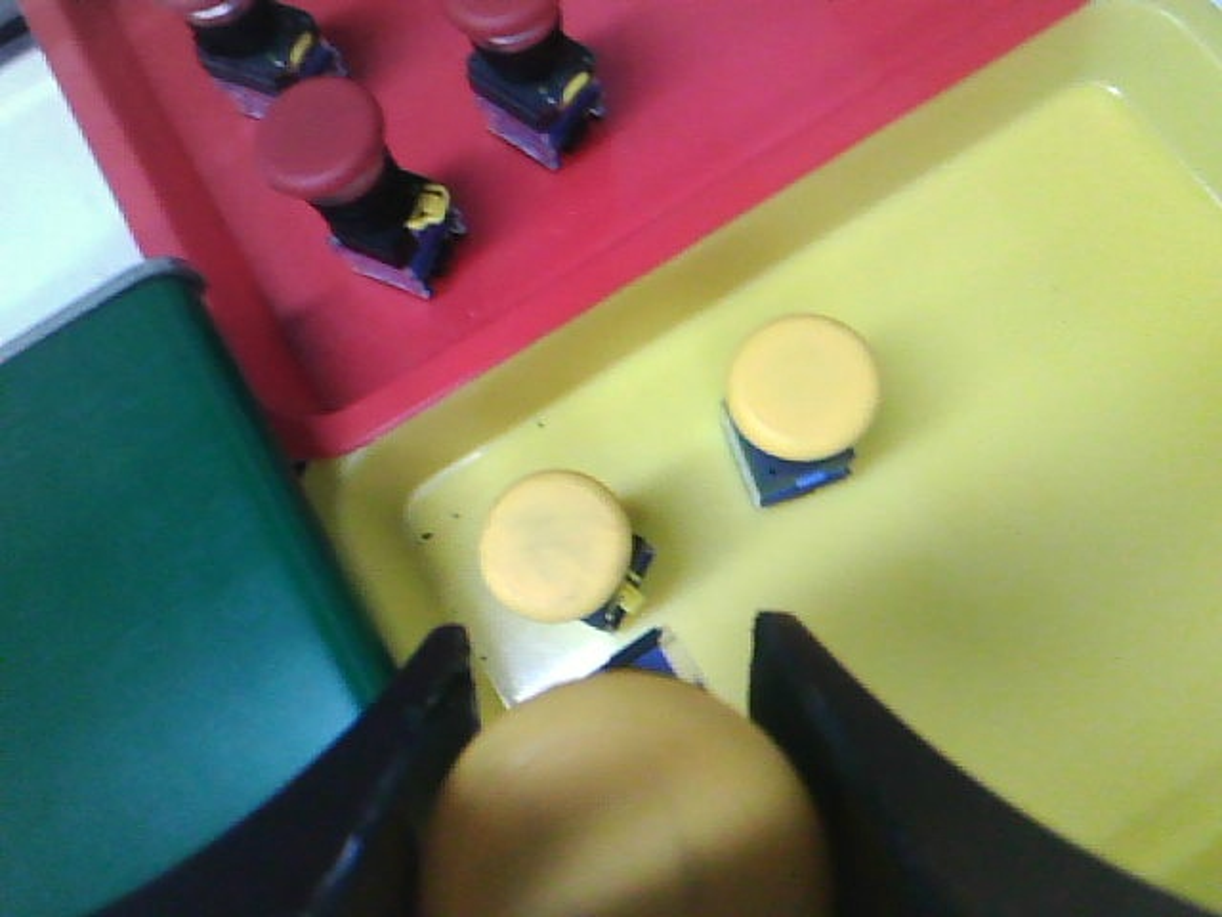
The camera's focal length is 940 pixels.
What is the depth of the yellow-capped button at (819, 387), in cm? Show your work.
True size ≈ 3.6 cm
Opposite edges: (728, 387), (879, 387)
Size in the image = 879 - 728 = 151 px
Depth = focal length × true size / size in the image = 940 × 3.6 / 151 = 22.4 cm
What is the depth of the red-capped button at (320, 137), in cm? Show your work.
True size ≈ 3.6 cm
Opposite edges: (320, 77), (320, 201)
Size in the image = 201 - 77 = 124 px
Depth = focal length × true size / size in the image = 940 × 3.6 / 124 = 27.3 cm
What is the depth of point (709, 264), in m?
0.303
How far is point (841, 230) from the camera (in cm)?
31.8
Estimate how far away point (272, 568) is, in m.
0.242
